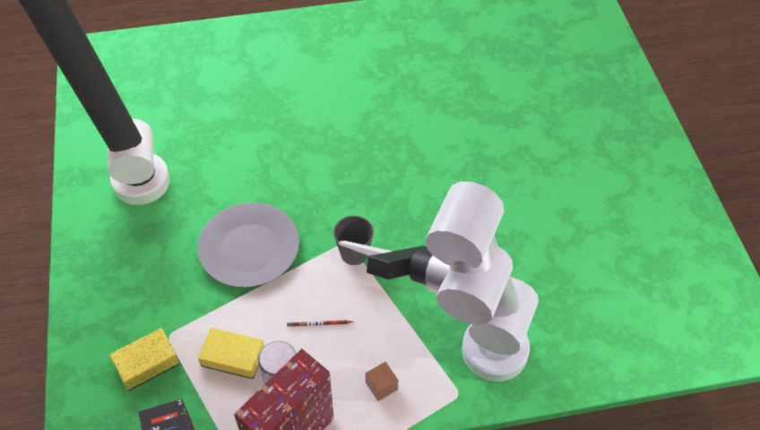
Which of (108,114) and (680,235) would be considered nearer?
(108,114)

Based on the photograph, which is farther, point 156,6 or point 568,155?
point 156,6

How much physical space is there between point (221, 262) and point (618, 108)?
94.0 cm

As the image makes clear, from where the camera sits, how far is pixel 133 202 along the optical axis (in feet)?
5.798

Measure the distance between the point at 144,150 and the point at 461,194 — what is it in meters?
0.703

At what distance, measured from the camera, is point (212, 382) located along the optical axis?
5.089 feet

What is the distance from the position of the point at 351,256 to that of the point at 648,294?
574mm

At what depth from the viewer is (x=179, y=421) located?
137.9 cm

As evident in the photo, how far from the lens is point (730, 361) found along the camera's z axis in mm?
1585

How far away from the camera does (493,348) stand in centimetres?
147.9

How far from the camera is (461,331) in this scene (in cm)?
161.6

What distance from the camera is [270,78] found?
1990 millimetres

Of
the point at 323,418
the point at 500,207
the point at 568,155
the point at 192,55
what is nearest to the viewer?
the point at 500,207

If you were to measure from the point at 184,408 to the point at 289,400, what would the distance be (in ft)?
0.625

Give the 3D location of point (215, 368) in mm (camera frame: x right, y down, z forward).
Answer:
(-295, 276, 1558)

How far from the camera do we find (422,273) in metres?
1.382

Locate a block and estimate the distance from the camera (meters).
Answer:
(382,381), 1.510 meters

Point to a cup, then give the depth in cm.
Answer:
(353, 234), 170.6 cm

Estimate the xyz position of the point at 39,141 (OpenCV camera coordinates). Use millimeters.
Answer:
(-1076, -234, 2744)
